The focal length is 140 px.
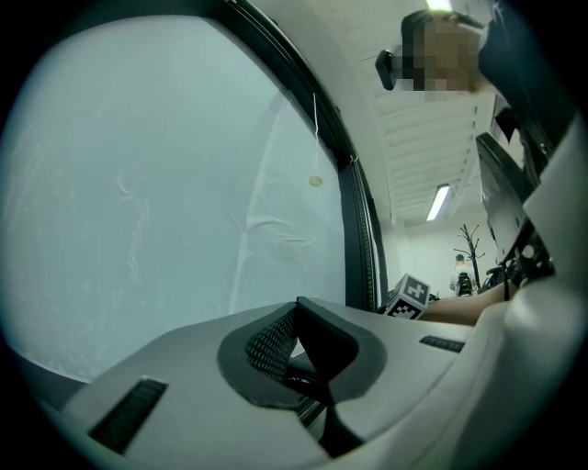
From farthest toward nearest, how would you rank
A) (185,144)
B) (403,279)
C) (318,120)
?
(318,120), (403,279), (185,144)

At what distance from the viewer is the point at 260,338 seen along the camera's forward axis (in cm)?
6.3

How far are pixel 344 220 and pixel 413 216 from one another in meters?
3.66

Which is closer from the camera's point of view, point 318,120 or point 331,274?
point 331,274

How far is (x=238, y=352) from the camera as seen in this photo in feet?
0.15

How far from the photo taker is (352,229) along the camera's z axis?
497mm

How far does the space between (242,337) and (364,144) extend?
1.85m

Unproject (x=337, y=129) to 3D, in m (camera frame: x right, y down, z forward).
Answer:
(0.171, -0.431, 0.475)

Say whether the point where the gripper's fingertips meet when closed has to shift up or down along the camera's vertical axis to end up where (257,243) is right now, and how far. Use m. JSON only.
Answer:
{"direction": "up", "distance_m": 0.042}

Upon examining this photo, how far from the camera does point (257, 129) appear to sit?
8.20 inches

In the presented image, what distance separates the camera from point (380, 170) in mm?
1678

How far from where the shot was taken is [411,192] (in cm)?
221.0

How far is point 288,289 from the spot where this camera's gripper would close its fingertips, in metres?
0.10

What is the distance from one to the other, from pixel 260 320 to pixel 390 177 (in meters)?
2.44

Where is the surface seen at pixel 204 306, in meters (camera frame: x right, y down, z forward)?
(-0.084, 0.066, 0.105)

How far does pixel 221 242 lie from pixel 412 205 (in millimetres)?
3673

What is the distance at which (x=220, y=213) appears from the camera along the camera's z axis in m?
0.14

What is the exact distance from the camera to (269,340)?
0.227ft

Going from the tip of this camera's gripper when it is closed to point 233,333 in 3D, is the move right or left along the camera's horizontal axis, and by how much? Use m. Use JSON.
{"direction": "left", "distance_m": 0.040}

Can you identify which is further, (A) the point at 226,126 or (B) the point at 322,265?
(B) the point at 322,265

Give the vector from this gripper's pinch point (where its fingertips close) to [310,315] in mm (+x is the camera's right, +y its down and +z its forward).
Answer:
(2, 2, -24)

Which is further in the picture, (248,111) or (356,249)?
(356,249)

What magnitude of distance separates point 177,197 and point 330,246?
13.44 inches

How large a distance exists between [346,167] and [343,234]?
1.151 ft

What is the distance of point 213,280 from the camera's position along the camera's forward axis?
0.12m

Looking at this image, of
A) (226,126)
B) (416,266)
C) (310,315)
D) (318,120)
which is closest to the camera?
(310,315)

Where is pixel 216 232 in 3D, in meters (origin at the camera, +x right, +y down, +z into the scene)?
(-0.081, -0.002, 0.130)
